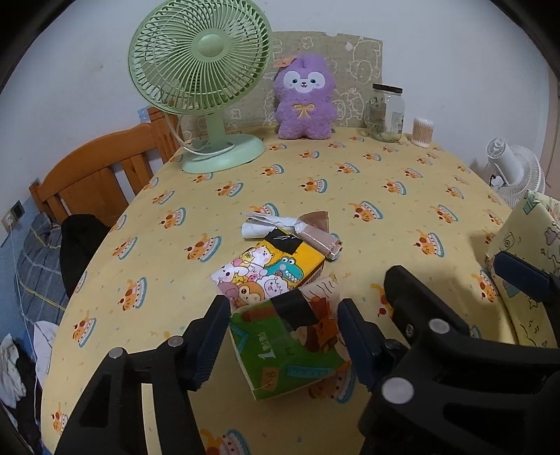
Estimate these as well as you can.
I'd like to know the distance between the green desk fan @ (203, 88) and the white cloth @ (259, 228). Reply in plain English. Straight-line distance, the green desk fan @ (203, 88) to the white cloth @ (259, 228): 0.220m.
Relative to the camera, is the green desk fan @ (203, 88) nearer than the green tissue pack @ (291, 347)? no
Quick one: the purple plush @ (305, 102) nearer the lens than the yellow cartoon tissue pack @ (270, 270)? no
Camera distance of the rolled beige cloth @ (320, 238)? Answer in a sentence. In camera coordinates, the rolled beige cloth @ (320, 238) has a depth of 0.178m.
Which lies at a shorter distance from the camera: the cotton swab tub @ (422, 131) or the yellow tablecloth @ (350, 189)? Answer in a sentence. Out of the cotton swab tub @ (422, 131) and the yellow tablecloth @ (350, 189), closest to the camera is the yellow tablecloth.
